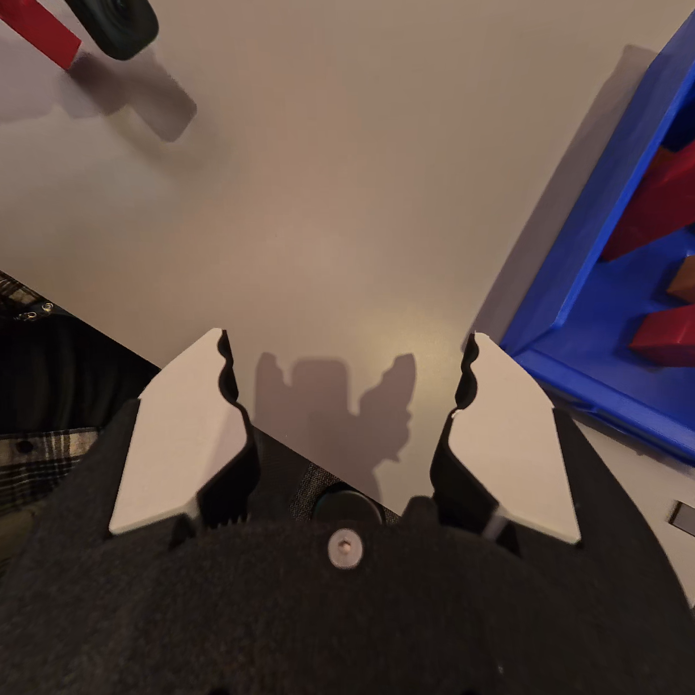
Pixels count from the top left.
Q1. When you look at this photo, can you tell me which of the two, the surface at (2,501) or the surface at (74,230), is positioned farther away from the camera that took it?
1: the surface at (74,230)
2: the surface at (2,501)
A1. 2

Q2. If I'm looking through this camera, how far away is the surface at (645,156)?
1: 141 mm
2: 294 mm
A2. 1

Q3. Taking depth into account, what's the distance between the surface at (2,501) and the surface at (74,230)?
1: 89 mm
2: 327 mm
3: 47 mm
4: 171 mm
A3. 2

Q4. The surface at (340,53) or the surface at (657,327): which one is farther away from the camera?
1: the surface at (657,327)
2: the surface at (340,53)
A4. 2

